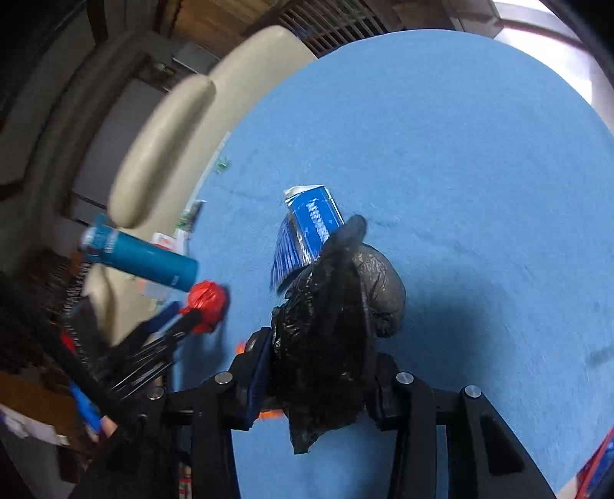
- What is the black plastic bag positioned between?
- The black plastic bag is between the two jaws of the gripper.
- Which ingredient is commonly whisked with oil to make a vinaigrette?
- Vinegar
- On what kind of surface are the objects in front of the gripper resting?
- The objects are resting on a blue tabletop with a curved edge.
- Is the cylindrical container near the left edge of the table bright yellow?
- No, the cylindrical container is blue rather than yellow.
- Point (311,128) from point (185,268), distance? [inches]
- The vector from point (311,128) to point (185,268) has a length of 11.5 inches.
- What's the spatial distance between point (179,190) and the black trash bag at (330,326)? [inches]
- Going straight from point (179,190) to the black trash bag at (330,326) covers 26.8 inches.
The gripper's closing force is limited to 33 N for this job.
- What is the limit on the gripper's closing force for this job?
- The gripper's closing force is limited to 33 N.
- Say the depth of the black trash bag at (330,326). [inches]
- The camera sees the black trash bag at (330,326) at a depth of 3.4 inches.
